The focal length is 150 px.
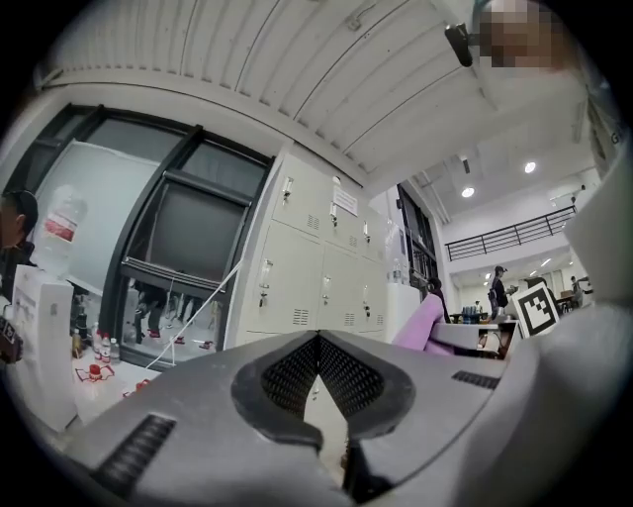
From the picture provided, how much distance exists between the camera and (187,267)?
3.190ft

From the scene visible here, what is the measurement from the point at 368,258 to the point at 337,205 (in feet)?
1.31

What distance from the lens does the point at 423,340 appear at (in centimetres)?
15.8

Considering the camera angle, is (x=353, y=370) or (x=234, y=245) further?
(x=234, y=245)

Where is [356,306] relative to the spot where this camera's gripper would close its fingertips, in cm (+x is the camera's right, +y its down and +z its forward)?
(21.6, 24.0, 69.4)

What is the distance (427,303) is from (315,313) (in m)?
0.53

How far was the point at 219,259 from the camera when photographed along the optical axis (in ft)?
3.69

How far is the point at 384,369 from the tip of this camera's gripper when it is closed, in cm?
5.8

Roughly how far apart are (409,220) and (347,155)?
320.9 cm

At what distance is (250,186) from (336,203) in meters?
1.12

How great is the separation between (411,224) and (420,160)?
3075 millimetres

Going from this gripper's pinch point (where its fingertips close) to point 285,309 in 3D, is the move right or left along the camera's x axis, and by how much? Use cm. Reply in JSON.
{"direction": "left", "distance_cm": 13.5}

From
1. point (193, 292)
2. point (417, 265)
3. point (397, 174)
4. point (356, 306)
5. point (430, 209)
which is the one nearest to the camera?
point (356, 306)

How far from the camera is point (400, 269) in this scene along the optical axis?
116.9 centimetres

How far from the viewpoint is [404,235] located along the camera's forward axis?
2.52 m

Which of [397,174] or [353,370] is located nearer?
[353,370]

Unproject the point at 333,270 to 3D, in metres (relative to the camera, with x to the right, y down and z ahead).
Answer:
(0.087, 0.083, 0.761)

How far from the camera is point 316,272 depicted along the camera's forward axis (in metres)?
0.70

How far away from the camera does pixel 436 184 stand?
3995mm

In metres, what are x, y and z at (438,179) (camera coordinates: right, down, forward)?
(3.991, -2.462, 3.797)

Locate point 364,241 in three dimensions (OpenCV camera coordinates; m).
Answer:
(0.318, -0.091, 0.971)

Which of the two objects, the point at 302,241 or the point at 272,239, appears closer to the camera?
the point at 272,239

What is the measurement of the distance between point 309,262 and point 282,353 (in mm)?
611

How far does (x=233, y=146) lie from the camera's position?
134.5 centimetres

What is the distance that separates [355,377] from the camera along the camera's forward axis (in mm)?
68

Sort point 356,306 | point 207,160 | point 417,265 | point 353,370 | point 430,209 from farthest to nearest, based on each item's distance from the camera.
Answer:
point 430,209 → point 417,265 → point 207,160 → point 356,306 → point 353,370

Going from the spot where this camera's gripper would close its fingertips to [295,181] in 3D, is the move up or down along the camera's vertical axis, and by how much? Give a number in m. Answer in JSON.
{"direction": "up", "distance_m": 0.441}
